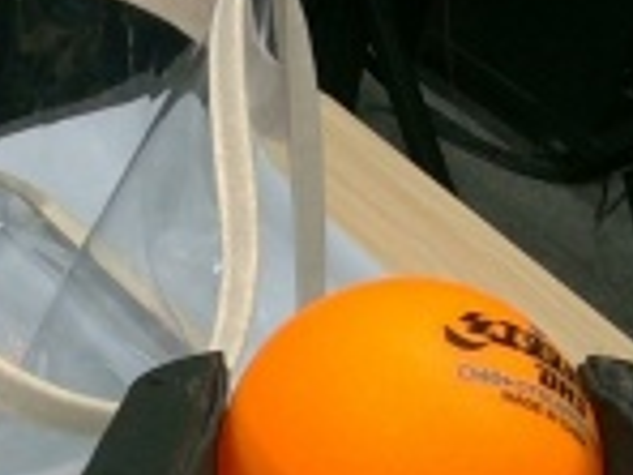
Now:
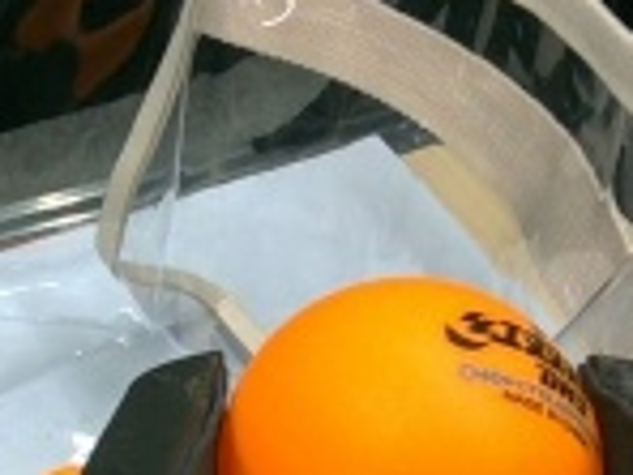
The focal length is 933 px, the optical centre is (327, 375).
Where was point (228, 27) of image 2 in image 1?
out of view
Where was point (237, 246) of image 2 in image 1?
[61, 168]
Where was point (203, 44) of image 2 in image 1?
out of view
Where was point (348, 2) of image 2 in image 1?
out of view
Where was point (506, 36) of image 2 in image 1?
out of view
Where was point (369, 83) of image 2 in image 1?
out of view
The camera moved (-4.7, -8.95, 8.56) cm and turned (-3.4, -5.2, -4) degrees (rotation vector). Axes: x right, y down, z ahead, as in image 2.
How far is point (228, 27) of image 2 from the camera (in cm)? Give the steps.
Same point in image 1: out of view, so can't triangulate
Depth by eye: about 27.2 cm
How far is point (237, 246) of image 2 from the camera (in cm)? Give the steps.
Same point in image 1: (61, 168)
Lens distortion: small
With the camera's turn undone = (61, 168) rotated by (3.4, 5.2, 4) degrees = (164, 99)
Parallax in y = 99 - 246 = -147 px
Pixels from centre = 99 - 375 = -276 px
Depth = (focal length * move down - pixels from centre * move ahead) / parallax = (933 * (-8.95) - (-276) * 8.56) / (-147) = (-8350.35 - (-2362.56)) / (-147) = -5987.79 / (-147) = 40.7 cm
